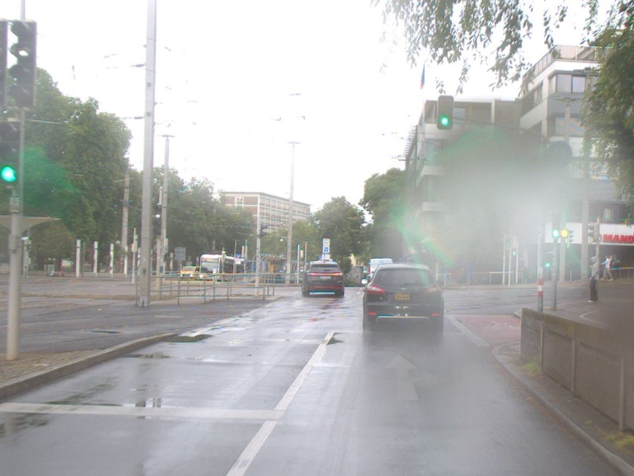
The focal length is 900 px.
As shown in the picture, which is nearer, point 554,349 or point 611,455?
point 611,455

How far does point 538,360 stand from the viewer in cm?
1213

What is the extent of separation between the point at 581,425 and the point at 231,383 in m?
4.28

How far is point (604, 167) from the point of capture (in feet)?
52.0

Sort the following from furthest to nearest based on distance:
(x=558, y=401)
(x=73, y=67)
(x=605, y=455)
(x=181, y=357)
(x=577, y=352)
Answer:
(x=73, y=67) > (x=181, y=357) > (x=577, y=352) > (x=558, y=401) > (x=605, y=455)

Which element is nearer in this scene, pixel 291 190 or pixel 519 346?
pixel 519 346

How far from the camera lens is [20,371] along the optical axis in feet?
35.0

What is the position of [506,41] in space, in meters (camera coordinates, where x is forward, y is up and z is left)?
(11.02, 2.31, -2.34)

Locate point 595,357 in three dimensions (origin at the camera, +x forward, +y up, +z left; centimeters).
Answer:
(919, -118, -290)

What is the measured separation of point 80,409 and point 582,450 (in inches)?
183

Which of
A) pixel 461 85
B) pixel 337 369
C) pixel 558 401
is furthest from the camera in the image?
pixel 461 85

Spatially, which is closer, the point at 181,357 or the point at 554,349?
the point at 554,349

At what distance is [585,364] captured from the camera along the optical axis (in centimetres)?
965

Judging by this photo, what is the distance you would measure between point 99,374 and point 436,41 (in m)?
5.69

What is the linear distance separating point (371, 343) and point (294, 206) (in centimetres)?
5888

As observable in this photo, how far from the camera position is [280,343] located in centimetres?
1626

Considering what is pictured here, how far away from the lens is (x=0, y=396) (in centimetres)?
962

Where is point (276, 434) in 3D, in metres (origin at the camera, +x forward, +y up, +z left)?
(7.64, -1.58, 0.34)

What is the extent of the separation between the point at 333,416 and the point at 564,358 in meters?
3.60

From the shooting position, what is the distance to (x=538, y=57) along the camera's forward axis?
13.7 meters

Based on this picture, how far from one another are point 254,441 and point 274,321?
14713mm

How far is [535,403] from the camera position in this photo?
9.51m

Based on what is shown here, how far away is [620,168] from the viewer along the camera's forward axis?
587 inches
